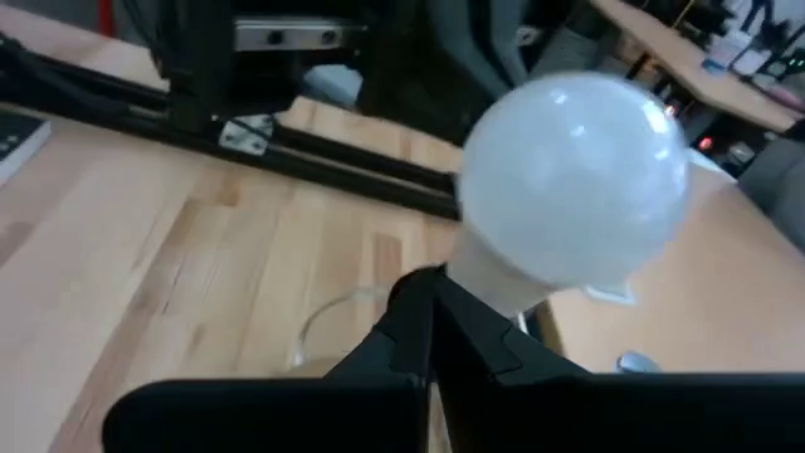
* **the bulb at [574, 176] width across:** 58 mm.
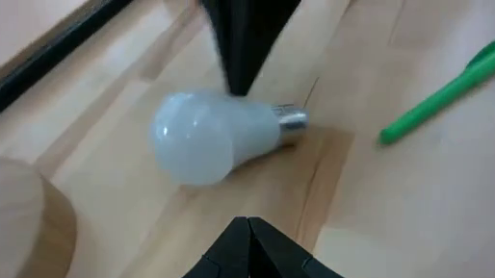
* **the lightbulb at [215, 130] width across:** 45 mm.
